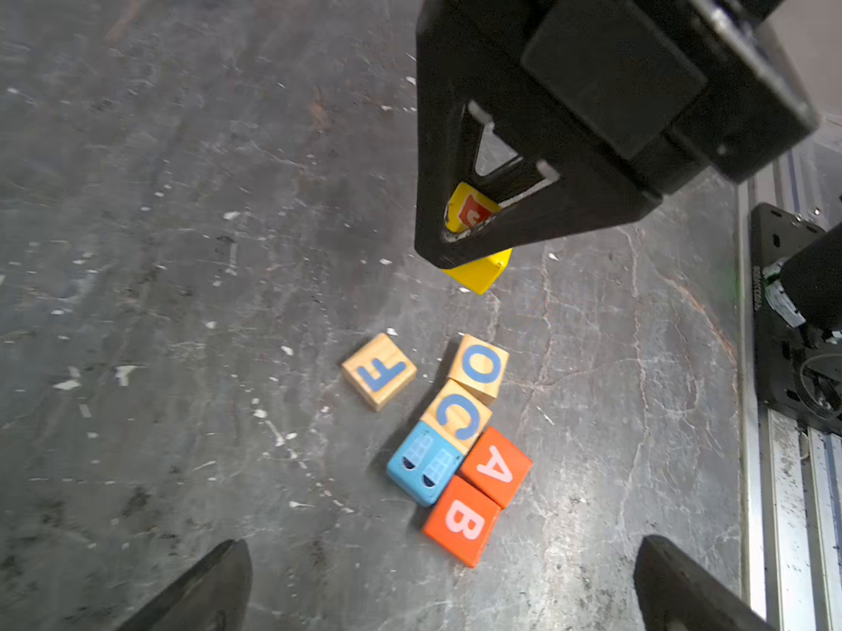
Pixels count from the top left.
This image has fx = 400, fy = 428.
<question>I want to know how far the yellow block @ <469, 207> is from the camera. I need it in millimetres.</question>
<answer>149 mm</answer>
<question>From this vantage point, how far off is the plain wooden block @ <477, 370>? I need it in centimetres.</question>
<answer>23.4 cm</answer>
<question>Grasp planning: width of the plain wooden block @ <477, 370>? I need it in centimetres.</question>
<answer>3.0 cm</answer>
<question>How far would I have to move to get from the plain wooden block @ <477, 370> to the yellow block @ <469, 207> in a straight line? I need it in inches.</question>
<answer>4.2 in</answer>
